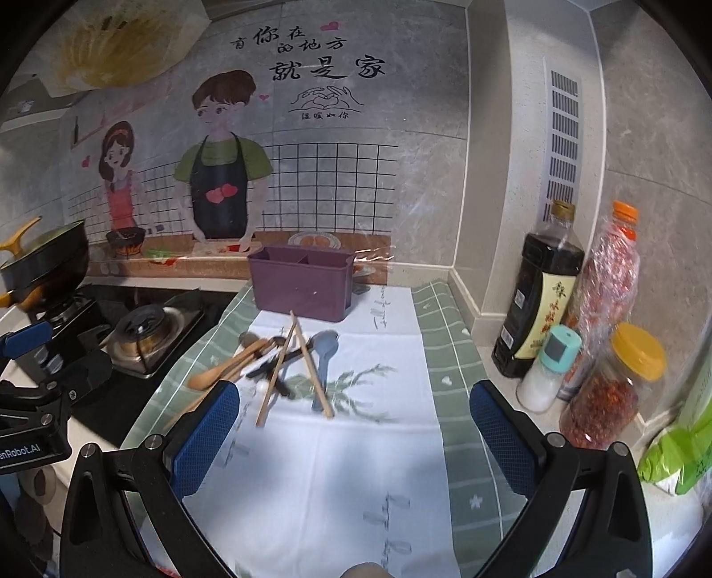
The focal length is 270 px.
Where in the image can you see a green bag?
(681,449)

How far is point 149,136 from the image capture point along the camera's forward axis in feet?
1.51

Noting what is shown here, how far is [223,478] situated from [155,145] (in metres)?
0.74

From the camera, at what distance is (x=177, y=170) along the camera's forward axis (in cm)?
51.1

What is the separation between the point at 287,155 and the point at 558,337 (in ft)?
1.86

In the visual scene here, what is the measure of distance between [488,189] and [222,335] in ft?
1.65

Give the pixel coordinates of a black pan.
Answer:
(45, 262)

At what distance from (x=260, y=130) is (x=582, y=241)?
0.64m

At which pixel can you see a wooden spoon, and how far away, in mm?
(218, 371), 348 mm

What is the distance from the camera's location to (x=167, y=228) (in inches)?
23.09

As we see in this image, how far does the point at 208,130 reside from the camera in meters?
0.47

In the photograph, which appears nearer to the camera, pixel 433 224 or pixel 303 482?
pixel 303 482

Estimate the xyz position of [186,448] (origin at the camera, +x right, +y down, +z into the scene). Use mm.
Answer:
(-51, 44, 63)

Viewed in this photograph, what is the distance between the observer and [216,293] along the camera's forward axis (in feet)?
1.83

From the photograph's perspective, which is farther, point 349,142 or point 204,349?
point 349,142

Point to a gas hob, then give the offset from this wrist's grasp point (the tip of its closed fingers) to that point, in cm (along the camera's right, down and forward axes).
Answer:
[147,329], offset (-36.0, 1.1, 24.4)

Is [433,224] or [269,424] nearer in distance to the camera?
[269,424]

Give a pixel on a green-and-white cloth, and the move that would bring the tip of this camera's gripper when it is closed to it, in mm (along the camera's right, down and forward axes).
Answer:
(347, 467), offset (-8, 135, 118)

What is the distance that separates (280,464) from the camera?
24.4 cm

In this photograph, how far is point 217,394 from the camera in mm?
90

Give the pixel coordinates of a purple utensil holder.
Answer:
(303, 282)

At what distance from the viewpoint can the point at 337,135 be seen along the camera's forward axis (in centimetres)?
47.2

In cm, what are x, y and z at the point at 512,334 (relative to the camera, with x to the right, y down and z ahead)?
(22.6, 4.6, 34.4)
